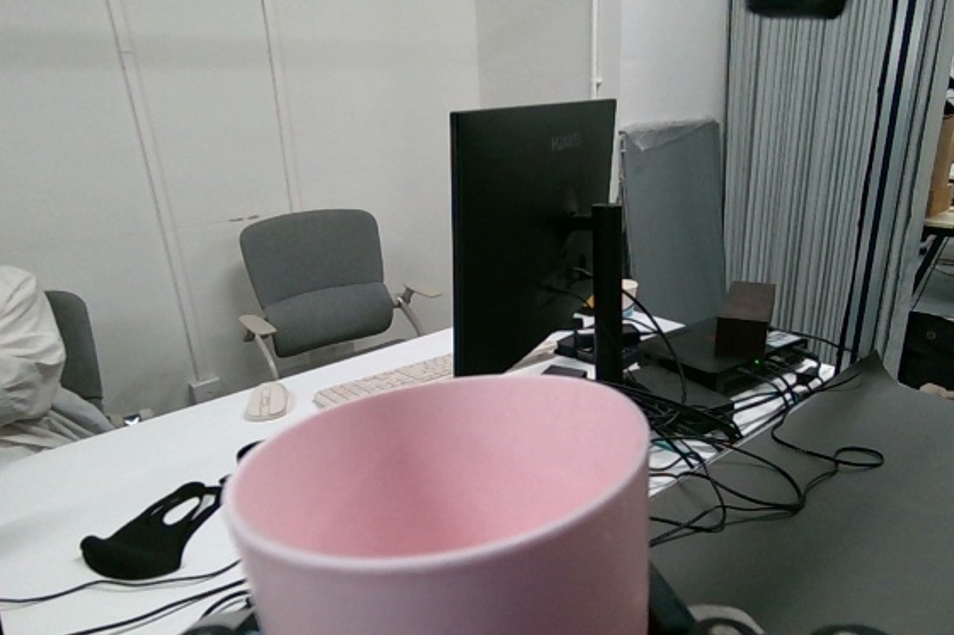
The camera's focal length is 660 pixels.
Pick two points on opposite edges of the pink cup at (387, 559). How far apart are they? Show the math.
Actual size ≈ 6.3 cm
Edges: (242, 559), (648, 559)
Size in pixels = 648 - 242 = 406 px
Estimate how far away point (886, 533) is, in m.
0.74
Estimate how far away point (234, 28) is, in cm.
196.3
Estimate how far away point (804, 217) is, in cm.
227.9
